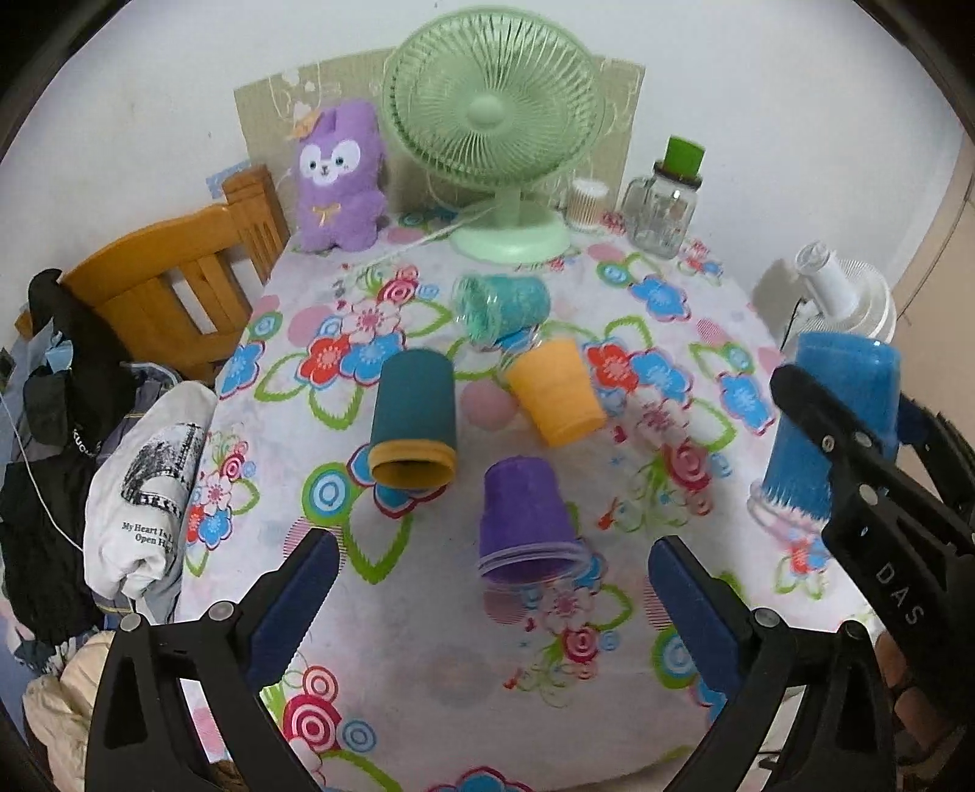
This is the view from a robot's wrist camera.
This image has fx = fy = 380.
Could you tell me the width of the dark teal cup seen at (414, 420), in centimeters?

6.4 cm

depth of the purple cup seen at (523, 518)
Give it in centimeters.

22.4 cm

What's the range from the camera to the small container seen at (586, 203), in centimeters?

47.3 cm

From where the camera stands, is the purple plush toy seen at (339, 177) or the green fan seen at (493, 134) closer?

the green fan

Which is nearer to us in this shot, the orange cup seen at (554, 390) or the light teal cup seen at (502, 304)?

the orange cup

Give the depth of the floral tablecloth seen at (426, 657) relative to the camera. Give it in centimeters.

23.0 cm

